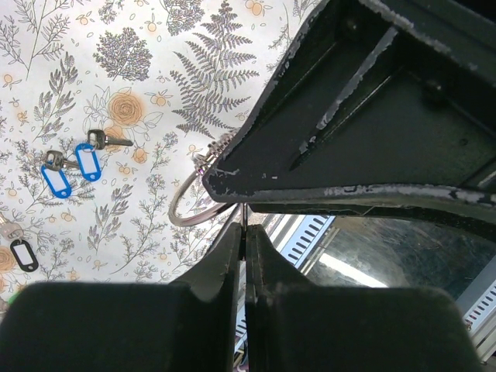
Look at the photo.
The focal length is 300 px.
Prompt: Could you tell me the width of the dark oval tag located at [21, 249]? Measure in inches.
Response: 1 inch.

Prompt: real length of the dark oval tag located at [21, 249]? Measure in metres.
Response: 0.05 metres.

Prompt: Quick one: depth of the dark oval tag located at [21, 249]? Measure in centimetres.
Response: 39 centimetres.

